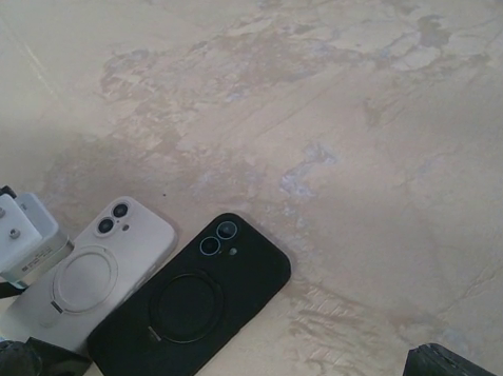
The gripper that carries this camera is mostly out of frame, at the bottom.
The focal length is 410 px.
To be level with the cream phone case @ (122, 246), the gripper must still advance 219mm.
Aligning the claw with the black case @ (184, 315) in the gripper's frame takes 25mm to the left and 116mm down.
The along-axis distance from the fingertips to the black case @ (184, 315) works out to 163mm.
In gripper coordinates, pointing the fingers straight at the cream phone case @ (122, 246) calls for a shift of 78mm to the left and 92mm down.
